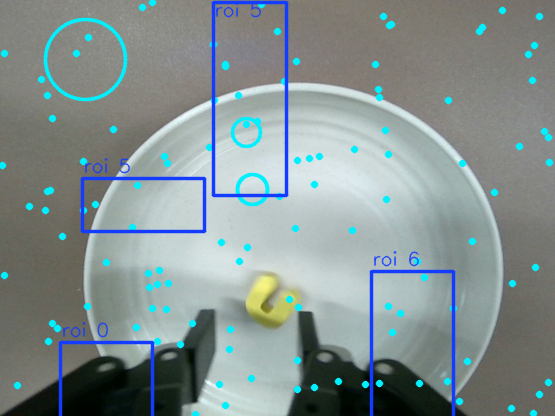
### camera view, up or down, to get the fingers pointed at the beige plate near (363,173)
Up.

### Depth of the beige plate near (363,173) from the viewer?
Approximately 16.4 cm.

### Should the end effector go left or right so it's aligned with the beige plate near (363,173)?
Right.

